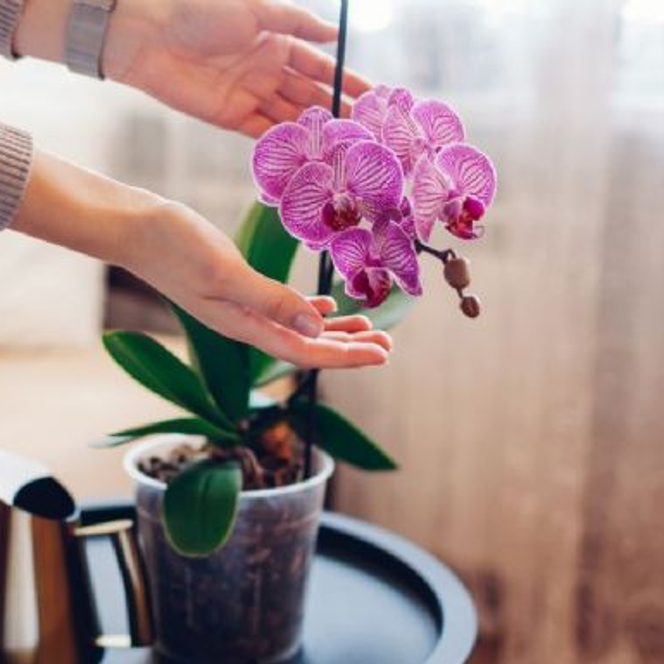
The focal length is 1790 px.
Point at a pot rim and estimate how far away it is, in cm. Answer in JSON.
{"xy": [244, 495], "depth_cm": 116.4}
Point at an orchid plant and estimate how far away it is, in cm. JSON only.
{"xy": [369, 249], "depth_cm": 107.9}
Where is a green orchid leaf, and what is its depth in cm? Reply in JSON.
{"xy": [171, 428], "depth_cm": 121.7}
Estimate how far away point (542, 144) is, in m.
1.89
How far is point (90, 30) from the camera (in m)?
1.29
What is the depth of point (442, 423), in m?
2.05
